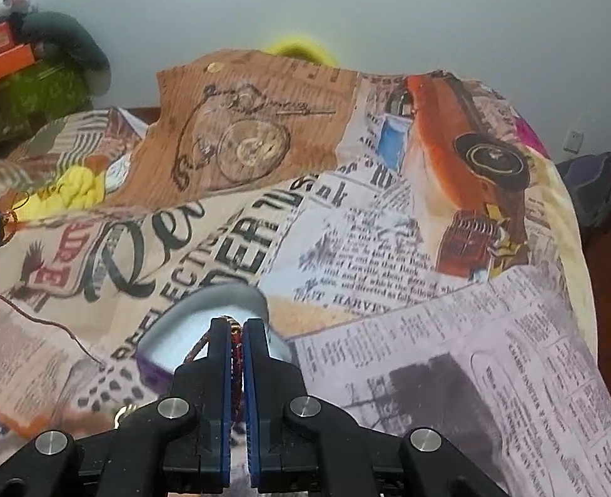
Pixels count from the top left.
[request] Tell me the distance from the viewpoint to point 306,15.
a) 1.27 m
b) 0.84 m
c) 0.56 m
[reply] a)
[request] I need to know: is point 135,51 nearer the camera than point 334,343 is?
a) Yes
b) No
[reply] b)
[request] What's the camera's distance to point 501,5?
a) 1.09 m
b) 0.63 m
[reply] a)
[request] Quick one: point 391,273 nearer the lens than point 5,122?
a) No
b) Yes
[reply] b)
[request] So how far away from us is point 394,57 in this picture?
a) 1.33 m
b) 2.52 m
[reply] a)
